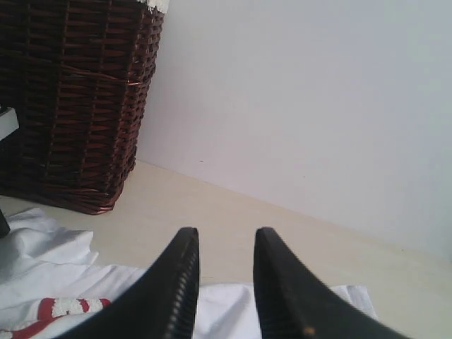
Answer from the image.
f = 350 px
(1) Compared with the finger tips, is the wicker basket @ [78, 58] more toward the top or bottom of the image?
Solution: Top.
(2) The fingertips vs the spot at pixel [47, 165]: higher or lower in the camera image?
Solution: Lower.
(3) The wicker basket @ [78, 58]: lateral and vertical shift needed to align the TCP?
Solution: Left 168 mm and up 38 mm.
